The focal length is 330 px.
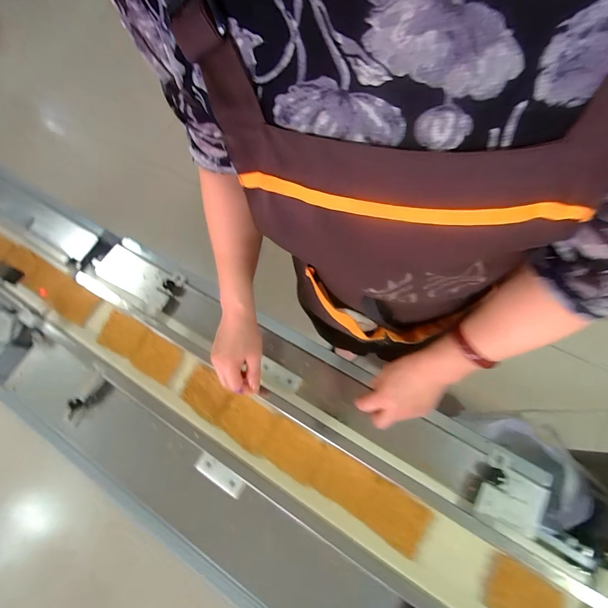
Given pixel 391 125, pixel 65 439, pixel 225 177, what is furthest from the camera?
pixel 65 439

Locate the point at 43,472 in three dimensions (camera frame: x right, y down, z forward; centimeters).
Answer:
(-139.8, 90.5, 175.9)

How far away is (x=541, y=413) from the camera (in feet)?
3.75

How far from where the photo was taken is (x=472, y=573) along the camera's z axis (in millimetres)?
456

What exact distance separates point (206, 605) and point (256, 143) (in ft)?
4.55

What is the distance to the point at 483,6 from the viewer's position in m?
0.14

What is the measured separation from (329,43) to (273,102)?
0.166ft

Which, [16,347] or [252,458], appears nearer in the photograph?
[252,458]

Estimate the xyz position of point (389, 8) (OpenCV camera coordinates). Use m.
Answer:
(0.038, -0.131, 0.146)

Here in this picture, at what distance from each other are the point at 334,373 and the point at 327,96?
469 mm

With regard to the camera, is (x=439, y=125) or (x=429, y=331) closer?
(x=439, y=125)

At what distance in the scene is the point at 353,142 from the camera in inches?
7.88

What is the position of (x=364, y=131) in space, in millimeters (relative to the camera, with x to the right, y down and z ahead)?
(35, -101, 192)

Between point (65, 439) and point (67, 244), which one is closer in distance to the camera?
point (65, 439)

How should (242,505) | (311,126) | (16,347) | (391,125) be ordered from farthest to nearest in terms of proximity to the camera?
(16,347)
(242,505)
(311,126)
(391,125)

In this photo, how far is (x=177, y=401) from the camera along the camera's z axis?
0.56m

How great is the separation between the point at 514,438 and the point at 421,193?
79.1cm

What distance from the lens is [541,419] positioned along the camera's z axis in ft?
3.73

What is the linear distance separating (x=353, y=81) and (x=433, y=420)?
52.3 cm

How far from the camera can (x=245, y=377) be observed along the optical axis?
19.74 inches

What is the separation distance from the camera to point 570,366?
118.7cm

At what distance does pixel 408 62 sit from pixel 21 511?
236.3cm

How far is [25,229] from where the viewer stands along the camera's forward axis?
0.74 meters
